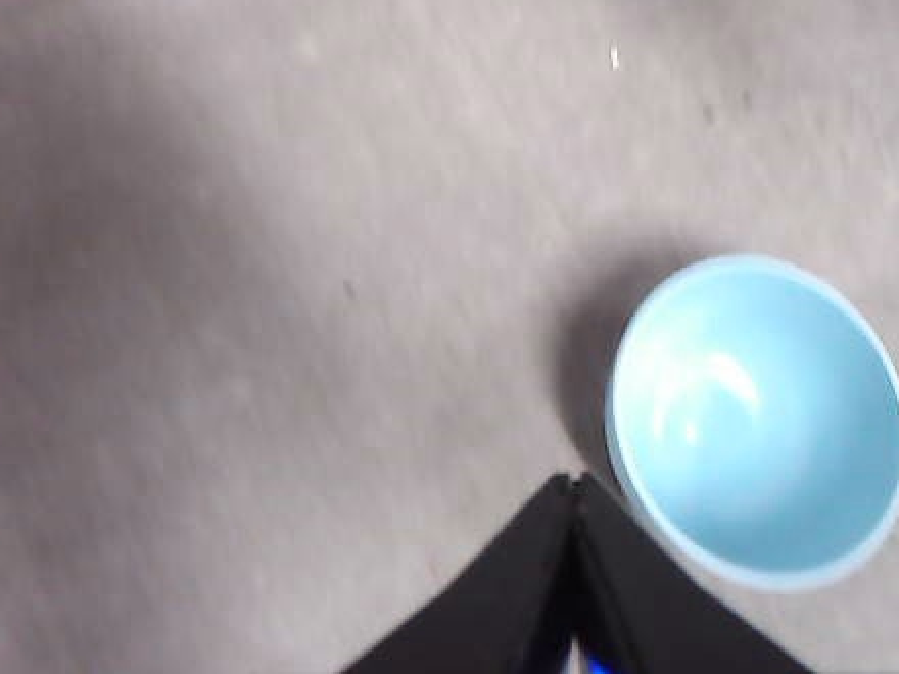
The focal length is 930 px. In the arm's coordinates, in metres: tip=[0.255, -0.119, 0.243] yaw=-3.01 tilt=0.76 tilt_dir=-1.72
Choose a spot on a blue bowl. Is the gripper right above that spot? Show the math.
Blue bowl: pixel (756, 423)
Where the gripper would land: (405, 627)
Offset right in the image ≈ 0.141 m
Offset up in the image ≈ 0.082 m
Image right, in the arm's axes = (cos(yaw), sin(yaw)) = (cos(-3.01), sin(-3.01)) = (-0.991, -0.131)
Image up, in the arm's axes = (-sin(yaw), cos(yaw)) = (0.131, -0.991)
Move = offset right × image right + offset up × image up = 0.141 × (-0.991, -0.131) + 0.082 × (0.131, -0.991) = (-0.129, -0.100) m
New position = tip + move = (0.255, -0.119) + (-0.129, -0.100) = (0.126, -0.219) m
Distance to move = √((-0.129)² + (-0.100)²) = 0.163 m
Lined up (within 0.02 m)? 0.163 ≥ 0.02, so no
